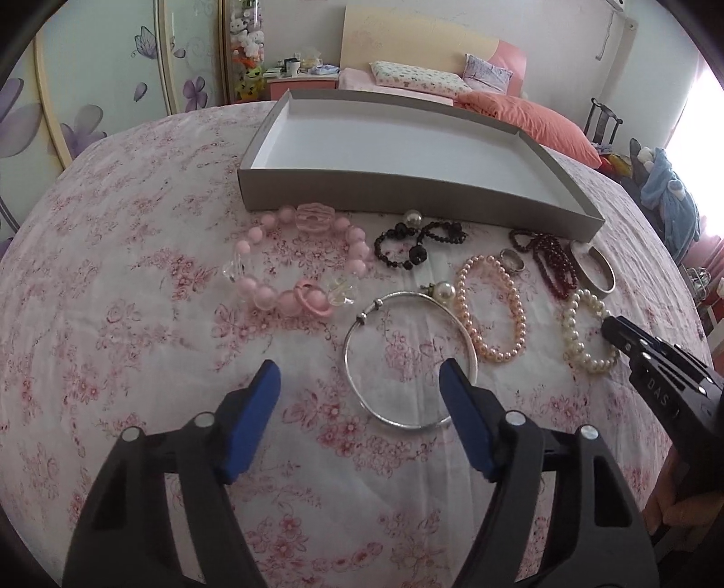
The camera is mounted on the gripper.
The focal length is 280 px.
The distance between the camera and pixel (481, 335) comes out to 14 centimeters.
Of pixel (255, 162) and pixel (454, 340), the camera is farther from pixel (255, 162).
The depth of pixel (420, 509) is 9 centimeters.
Subtracting the depth of pixel (249, 398) from that of pixel (467, 190) gives 9 centimeters.
